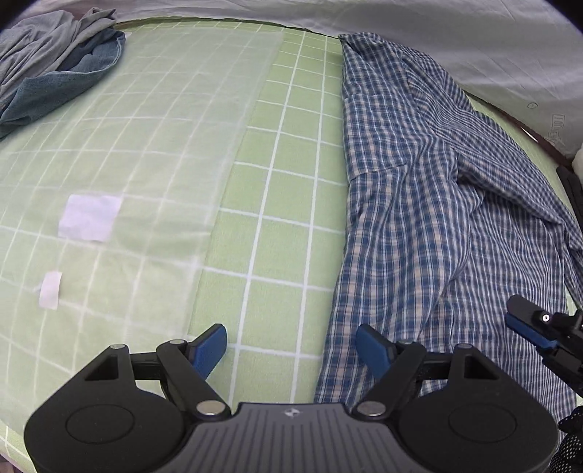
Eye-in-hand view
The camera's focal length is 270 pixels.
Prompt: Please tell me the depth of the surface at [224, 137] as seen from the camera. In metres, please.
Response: Roughly 0.213 meters

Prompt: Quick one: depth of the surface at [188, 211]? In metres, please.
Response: Roughly 0.183 meters

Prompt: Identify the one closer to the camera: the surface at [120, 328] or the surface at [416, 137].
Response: The surface at [120, 328]

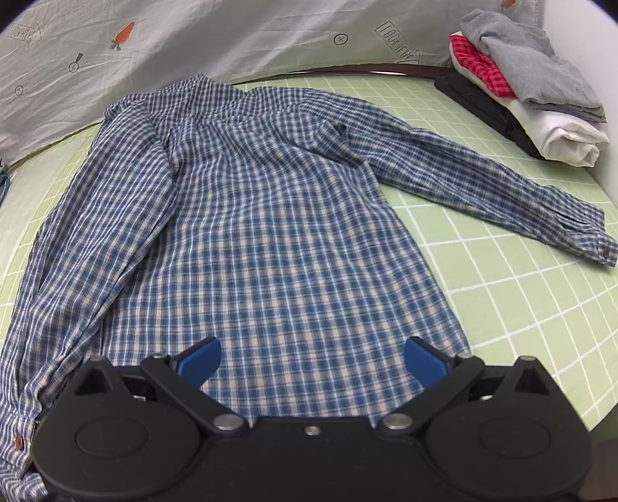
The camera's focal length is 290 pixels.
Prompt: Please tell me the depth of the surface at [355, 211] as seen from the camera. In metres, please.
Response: Roughly 0.221 meters

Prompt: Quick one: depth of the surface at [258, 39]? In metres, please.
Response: Roughly 0.403 meters

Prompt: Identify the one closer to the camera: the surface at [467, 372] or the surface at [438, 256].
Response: The surface at [467, 372]

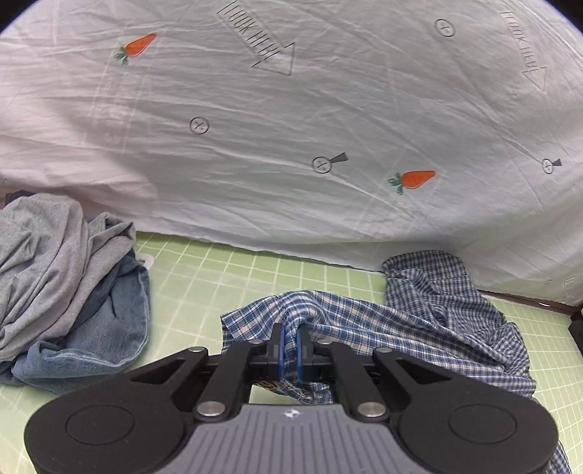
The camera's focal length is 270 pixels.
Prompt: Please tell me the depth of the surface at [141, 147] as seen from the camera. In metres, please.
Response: Roughly 0.347 meters

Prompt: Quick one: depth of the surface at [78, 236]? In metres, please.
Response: Roughly 0.267 meters

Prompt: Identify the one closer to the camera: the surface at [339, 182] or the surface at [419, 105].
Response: The surface at [419, 105]

